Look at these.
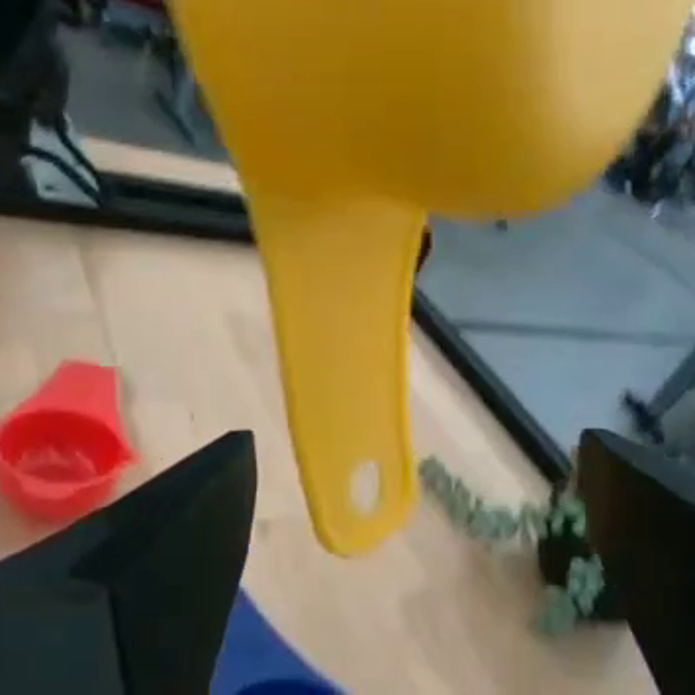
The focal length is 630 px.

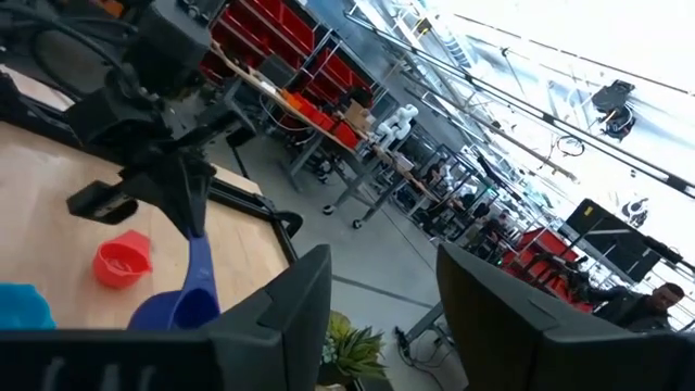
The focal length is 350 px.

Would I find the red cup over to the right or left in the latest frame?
left
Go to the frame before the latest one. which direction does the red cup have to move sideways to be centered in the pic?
right
